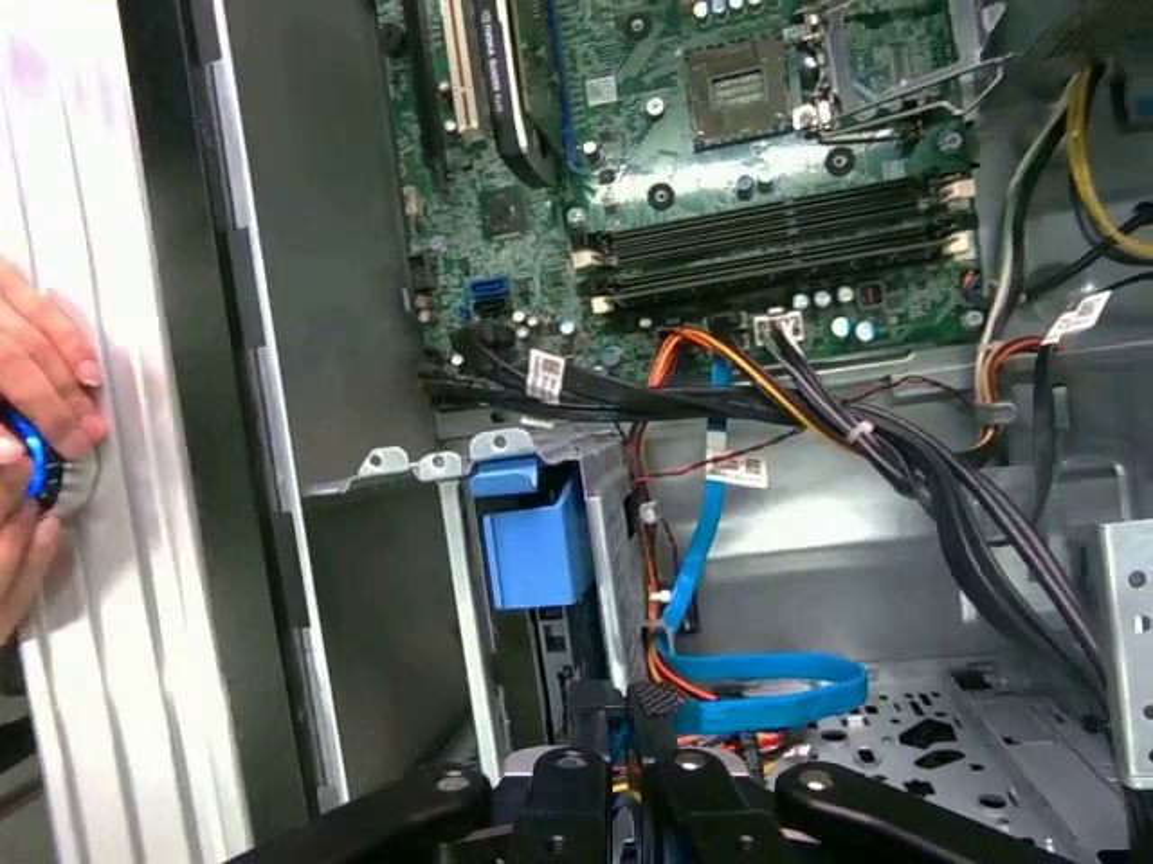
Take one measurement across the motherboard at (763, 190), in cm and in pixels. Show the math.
Physical size ≈ 24.1 cm
Edge pixels: (404, 190), (973, 190)
Apparent size = 973 - 404 = 569 px
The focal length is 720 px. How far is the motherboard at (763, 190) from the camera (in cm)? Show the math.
Depth = focal length * physical size / apparent size = 720 * 24.1 / 569 = 30.5 cm
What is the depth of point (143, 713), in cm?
41.1
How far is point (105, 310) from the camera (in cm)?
40.1
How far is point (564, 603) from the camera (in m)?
0.189
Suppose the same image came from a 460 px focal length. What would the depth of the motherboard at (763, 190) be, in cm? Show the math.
Depth = focal length * physical size / apparent size = 460 * 24.1 / 569 = 19.5 cm
